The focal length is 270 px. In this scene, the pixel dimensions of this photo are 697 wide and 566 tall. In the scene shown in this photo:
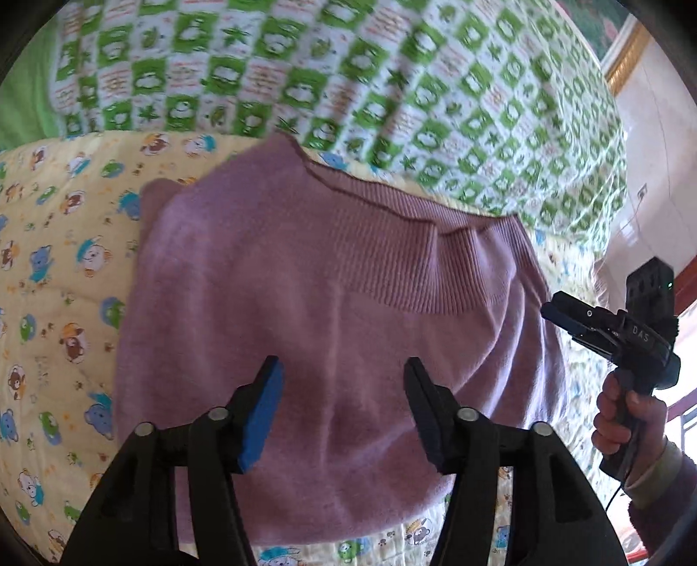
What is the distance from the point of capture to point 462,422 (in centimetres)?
7.0

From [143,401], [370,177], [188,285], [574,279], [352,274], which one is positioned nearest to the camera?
[143,401]

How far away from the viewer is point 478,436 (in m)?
0.06

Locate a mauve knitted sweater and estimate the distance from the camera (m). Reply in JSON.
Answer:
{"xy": [313, 295], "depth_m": 0.194}

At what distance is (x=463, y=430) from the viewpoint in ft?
0.22

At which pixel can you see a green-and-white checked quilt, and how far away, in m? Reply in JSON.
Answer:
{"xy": [348, 79], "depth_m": 0.212}

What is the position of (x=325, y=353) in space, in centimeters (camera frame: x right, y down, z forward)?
(-1.2, 4.1, 17.7)

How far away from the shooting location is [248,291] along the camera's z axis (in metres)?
0.18

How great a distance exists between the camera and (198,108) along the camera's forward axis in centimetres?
21.2

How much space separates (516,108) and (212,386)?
0.46 meters

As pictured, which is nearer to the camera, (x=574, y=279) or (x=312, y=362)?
(x=312, y=362)

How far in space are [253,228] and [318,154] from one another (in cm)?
13.7

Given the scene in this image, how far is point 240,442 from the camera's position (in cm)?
6.7

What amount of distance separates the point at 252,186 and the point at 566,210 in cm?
59.5

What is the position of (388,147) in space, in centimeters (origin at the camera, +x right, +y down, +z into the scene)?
(5.7, -17.9, 29.7)

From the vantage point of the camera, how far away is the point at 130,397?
12.0cm

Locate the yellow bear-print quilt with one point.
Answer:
[57, 261]

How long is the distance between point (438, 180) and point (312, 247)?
0.26 metres

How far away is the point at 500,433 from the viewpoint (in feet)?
0.22
